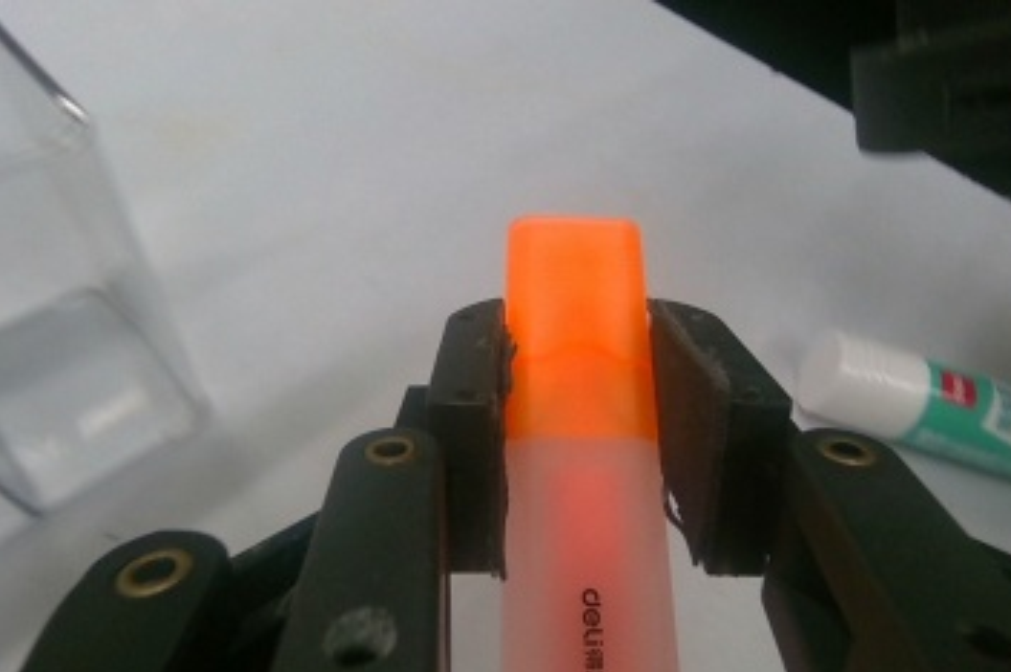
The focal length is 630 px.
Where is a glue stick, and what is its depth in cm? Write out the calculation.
Location: (952, 412)
Edges: (955, 458), (980, 376)
Span in the image = sqrt((980 - 955)^2 + (458 - 376)^2) = 86 px
Real span: about 2.4 cm
Depth = focal length * real span / span in the image = 630 * 2.4 / 86 = 17.6 cm
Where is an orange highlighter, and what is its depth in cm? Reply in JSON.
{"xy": [587, 610], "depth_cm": 7.5}
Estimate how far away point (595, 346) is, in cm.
9.1
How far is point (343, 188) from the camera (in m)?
0.215
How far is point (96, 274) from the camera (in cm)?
17.9
